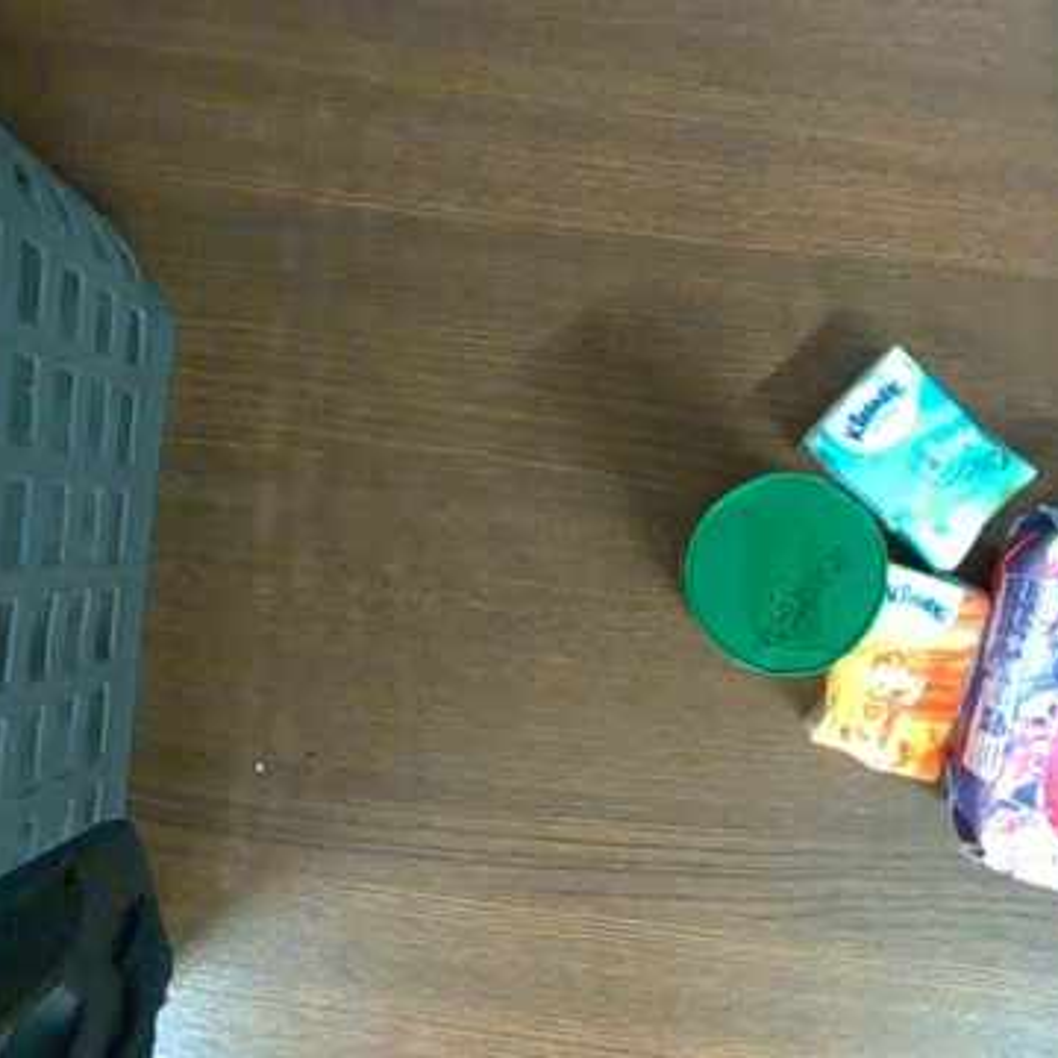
> Which direction, left or right, would you tug the green lid to get it farther from the middle of the image?
A) right
B) left
A
> If every pixel's x were replaced by width minus x, which side would the green lid land on, right or left?
A) left
B) right
A
